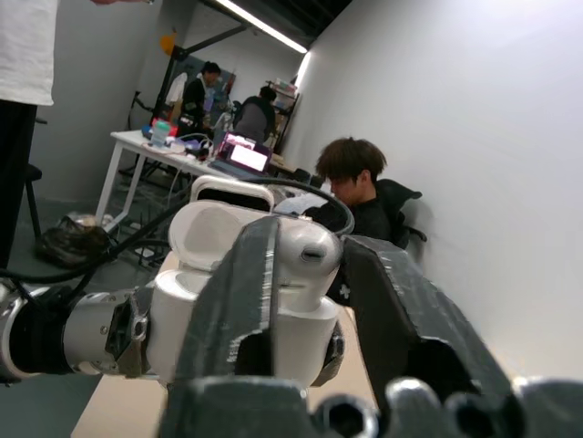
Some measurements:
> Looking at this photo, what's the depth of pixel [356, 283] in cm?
9
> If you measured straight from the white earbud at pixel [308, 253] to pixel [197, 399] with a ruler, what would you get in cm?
6
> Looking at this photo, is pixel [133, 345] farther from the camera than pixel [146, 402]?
No
